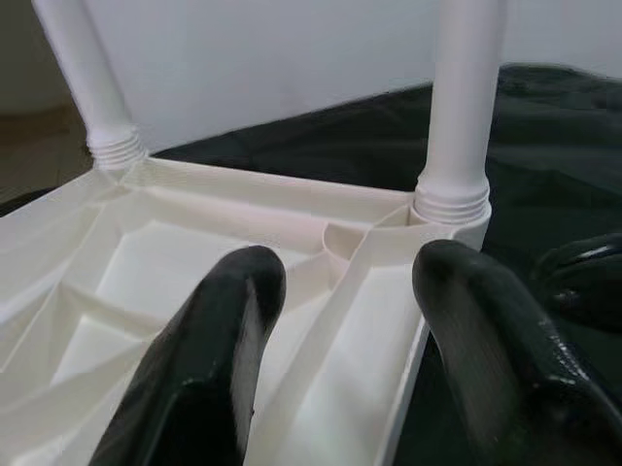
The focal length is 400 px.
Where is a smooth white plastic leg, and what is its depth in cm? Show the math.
Location: (452, 186)
Endpoints: (433, 107), (492, 113)
Size in pixels = sqrt((492 - 433)^2 + (113 - 107)^2) = 59 px
True size: about 3.1 cm
Depth = focal length * true size / size in pixels = 400 * 3.1 / 59 = 21.0 cm
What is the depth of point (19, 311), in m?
0.23
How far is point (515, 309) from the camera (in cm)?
6.6
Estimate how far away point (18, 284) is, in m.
0.25
